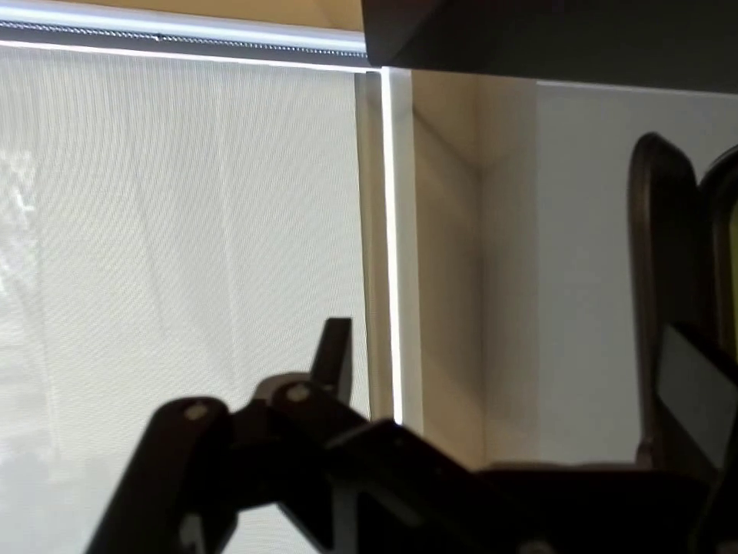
How far away does the spot at (477, 338) sit from the point where this was shot? Use centimeters.
About 83.0 centimeters.
Depth of the spot at (4, 433) from the viewer? Use centimeters.
About 71.5 centimeters.
Pick the nearer of the spot at (234, 388) and the spot at (29, 101).
The spot at (29, 101).
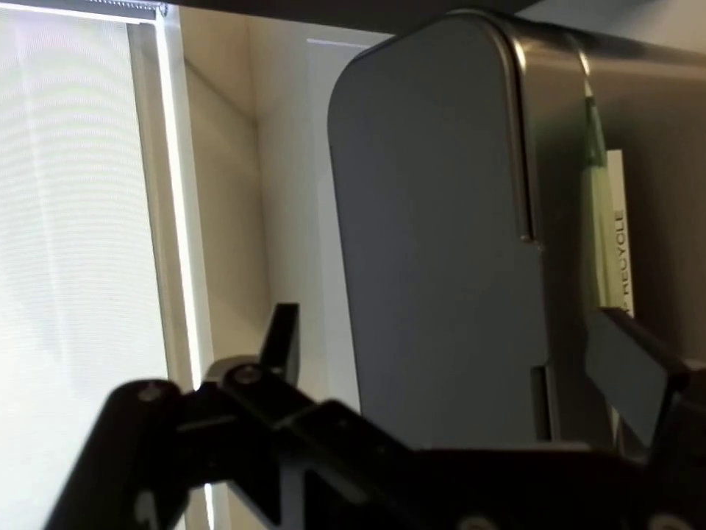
How far away does the spot at (94, 400) sit from the point where this was shot? Use centimeters.
About 81.0 centimeters.
Depth of the spot at (486, 130) from the viewer? Use centimeters.
About 21.7 centimeters.
Pick the nearer of the spot at (585, 292) and the spot at (173, 63).
The spot at (585, 292).
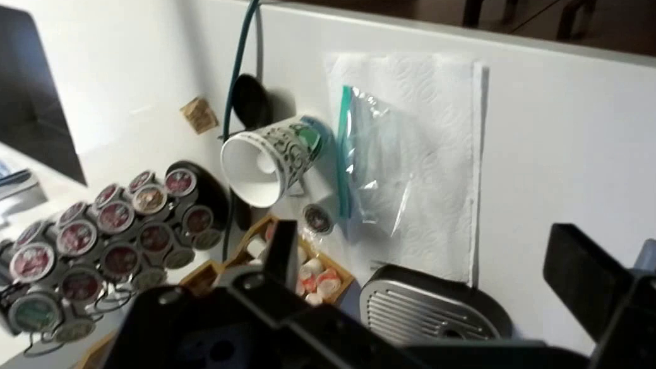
How far away does the spot at (552, 204) sit from the point where this was shot? Use centimeters.
About 51.4 centimeters.
Depth of the spot at (360, 296) from the viewer? Use centimeters.
About 74.9 centimeters.
Pick the nearer of the spot at (324, 310) and the spot at (415, 272).
The spot at (324, 310).
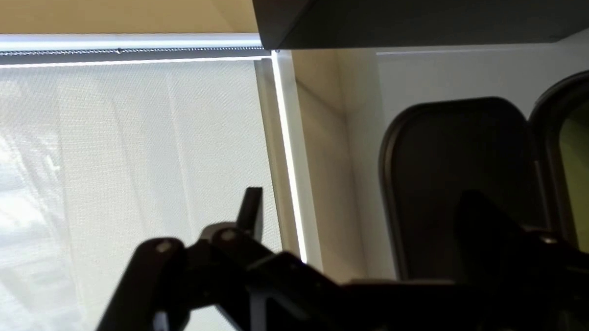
How far away does the spot at (73, 6) sit from the point where this was shot? Use centimeters.
About 56.6 centimeters.
Depth of the spot at (125, 118) from the viewer? Use centimeters.
About 66.5 centimeters.
Pick the nearer of the spot at (585, 25) and the spot at (373, 60).
The spot at (585, 25).
